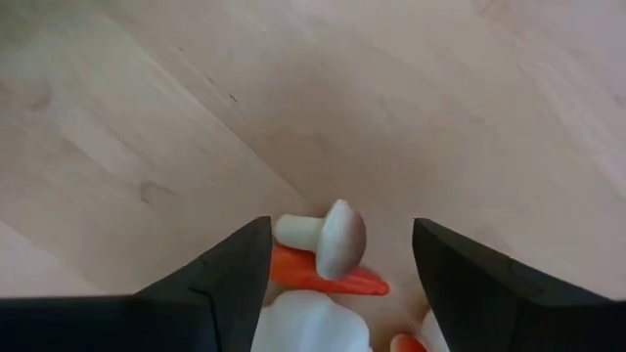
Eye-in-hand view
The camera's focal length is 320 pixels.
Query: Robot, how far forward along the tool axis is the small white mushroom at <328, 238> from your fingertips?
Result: 0.006m
